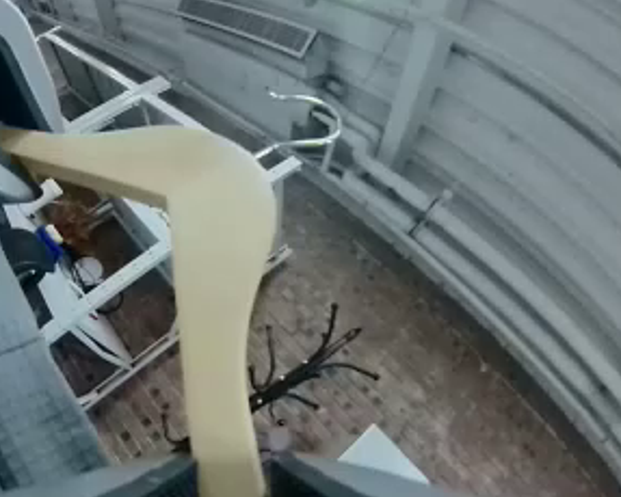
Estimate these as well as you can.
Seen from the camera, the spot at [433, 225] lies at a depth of 163 cm.
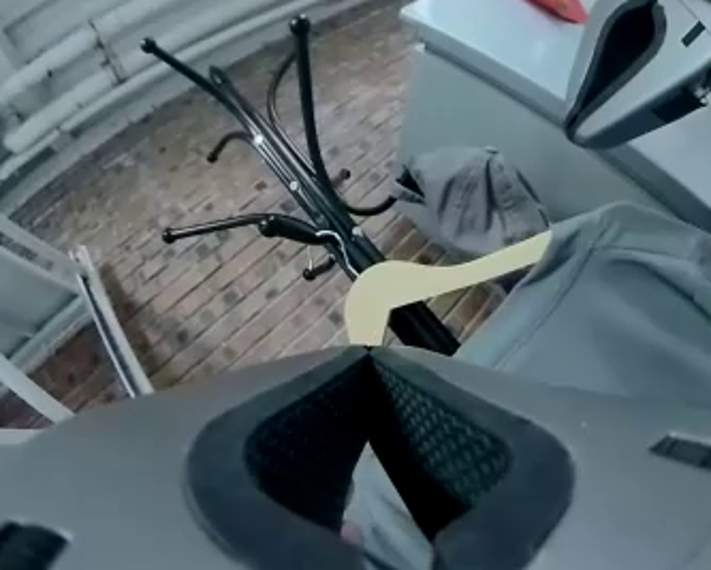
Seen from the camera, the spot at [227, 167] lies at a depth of 99 cm.
